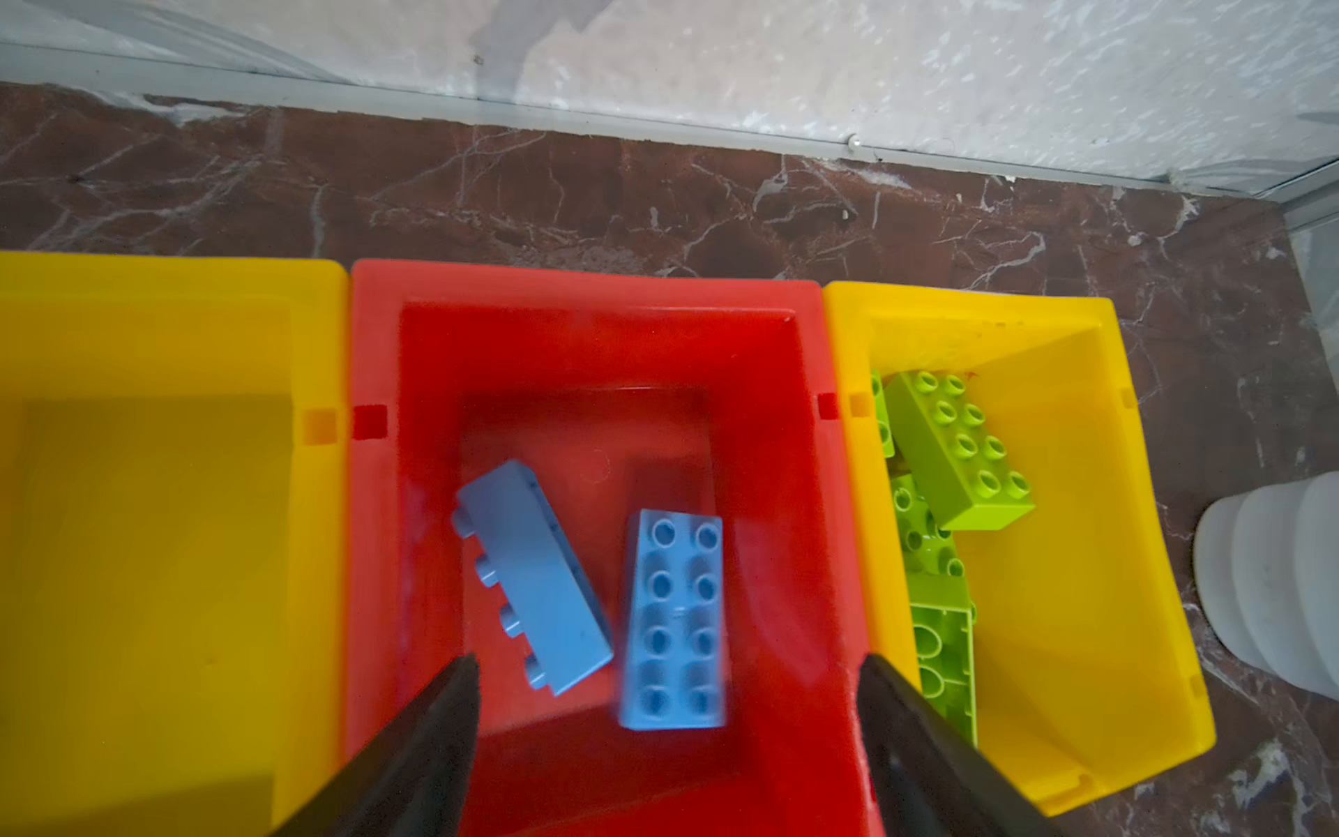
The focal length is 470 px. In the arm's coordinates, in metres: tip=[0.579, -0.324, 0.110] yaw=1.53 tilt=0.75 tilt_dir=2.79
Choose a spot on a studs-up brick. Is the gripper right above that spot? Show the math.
Studs-up brick: at (676, 615)
Spot straight below the gripper: (620, 632)
Error right in the picture ≈ 0.019 m
Error up in the picture ≈ 0.004 m
Picture right, in the arm's axes = (cos(yaw), sin(yaw)) = (cos(1.53), sin(1.53)) = (0.041, 0.999)
Picture up, in the arm's axes = (-sin(yaw), cos(yaw)) = (-0.999, 0.041)
Move = error right × picture right + error up × picture up = 0.019 × (0.041, 0.999) + 0.004 × (-0.999, 0.041) = (-0.003, 0.019) m
Goal = tip + move = (0.579, -0.324) + (-0.003, 0.019) = (0.576, -0.305) m
Distance to move = √((-0.003)² + 0.019²) = 0.019 m
Lined up (within 0.02 m)? 0.019 < 0.02, so yes
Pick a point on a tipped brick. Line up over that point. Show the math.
Tipped brick: at (535, 574)
Spot straight below the gripper: (620, 632)
Error right in the picture ≈ -0.026 m
Error up in the picture ≈ 0.016 m
Picture right, in the arm's axes = (cos(yaw), sin(yaw)) = (cos(1.53), sin(1.53)) = (0.041, 0.999)
Picture up, in the arm's axes = (-sin(yaw), cos(yaw)) = (-0.999, 0.041)
Move = error right × picture right + error up × picture up = -0.026 × (0.041, 0.999) + 0.016 × (-0.999, 0.041) = (-0.017, -0.025) m
Goal = tip + move = (0.579, -0.324) + (-0.017, -0.025) = (0.562, -0.349) m
Distance to move = √((-0.017)² + (-0.025)²) = 0.030 m
Lined up before moving (within 0.02 m)? 0.030 ≥ 0.02, so no
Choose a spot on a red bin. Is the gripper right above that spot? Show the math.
Red bin: at (579, 290)
Spot straight below the gripper: (620, 632)
Error right in the picture ≈ -0.019 m
Error up in the picture ≈ 0.082 m
Picture right, in the arm's axes = (cos(yaw), sin(yaw)) = (cos(1.53), sin(1.53)) = (0.041, 0.999)
Picture up, in the arm's axes = (-sin(yaw), cos(yaw)) = (-0.999, 0.041)
Move = error right × picture right + error up × picture up = -0.019 × (0.041, 0.999) + 0.082 × (-0.999, 0.041) = (-0.083, -0.016) m
Goal = tip + move = (0.579, -0.324) + (-0.083, -0.016) = (0.496, -0.340) m
Distance to move = √((-0.083)² + (-0.016)²) = 0.085 m
Lined up (within 0.02 m)? 0.085 ≥ 0.02, so no
